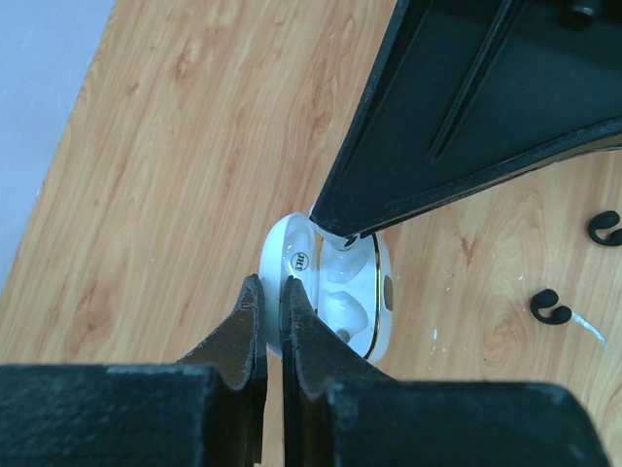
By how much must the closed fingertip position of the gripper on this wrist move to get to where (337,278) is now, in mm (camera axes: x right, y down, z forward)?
(22, -3, 1)

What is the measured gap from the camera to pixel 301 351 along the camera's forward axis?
8.4 centimetres

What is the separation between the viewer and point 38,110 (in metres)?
0.487

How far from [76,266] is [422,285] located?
378 mm

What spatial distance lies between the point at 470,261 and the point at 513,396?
1.109 ft

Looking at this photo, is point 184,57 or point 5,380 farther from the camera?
point 184,57

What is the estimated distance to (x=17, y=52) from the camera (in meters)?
0.451

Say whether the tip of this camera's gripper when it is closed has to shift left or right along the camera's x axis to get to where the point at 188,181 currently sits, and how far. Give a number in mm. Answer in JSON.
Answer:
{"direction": "left", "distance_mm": 122}

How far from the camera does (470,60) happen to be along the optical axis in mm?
109

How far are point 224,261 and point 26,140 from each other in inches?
11.83

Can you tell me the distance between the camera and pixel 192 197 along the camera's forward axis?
1.450 feet

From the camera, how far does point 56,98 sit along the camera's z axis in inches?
19.96

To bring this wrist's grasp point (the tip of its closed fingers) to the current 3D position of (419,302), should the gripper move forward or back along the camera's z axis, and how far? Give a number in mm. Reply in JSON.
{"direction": "forward", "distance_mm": 206}

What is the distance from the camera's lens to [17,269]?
48.9 centimetres

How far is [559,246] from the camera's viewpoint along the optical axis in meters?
0.337

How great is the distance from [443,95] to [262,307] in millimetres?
73

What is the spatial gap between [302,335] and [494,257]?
0.966 ft

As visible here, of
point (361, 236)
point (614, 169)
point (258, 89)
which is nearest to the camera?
point (361, 236)

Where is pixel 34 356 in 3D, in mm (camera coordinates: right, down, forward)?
(-313, 139, 449)

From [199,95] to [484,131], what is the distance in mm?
421

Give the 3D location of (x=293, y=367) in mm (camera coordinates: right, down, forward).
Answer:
(-3, 24, 77)

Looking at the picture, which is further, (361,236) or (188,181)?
(188,181)

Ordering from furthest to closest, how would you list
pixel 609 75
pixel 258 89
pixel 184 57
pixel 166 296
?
pixel 184 57 > pixel 258 89 > pixel 166 296 > pixel 609 75

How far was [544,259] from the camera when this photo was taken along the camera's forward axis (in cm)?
33.8

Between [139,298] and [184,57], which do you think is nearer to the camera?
[139,298]

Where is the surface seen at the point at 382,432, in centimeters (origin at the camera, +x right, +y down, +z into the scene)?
(0.5, 1.5, 3.1)

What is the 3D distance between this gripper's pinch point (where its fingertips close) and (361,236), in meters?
0.035
